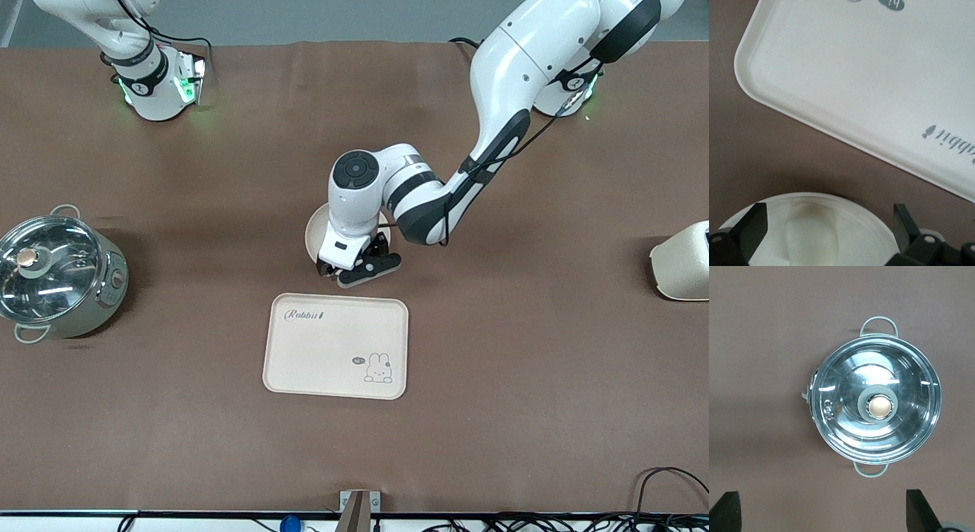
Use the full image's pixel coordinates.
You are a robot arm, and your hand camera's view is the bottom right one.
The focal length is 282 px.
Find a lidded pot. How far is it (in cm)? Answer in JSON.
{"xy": [875, 405], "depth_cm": 46.8}
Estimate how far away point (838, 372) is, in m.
0.58
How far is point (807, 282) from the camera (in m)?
0.62
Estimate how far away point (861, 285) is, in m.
0.62
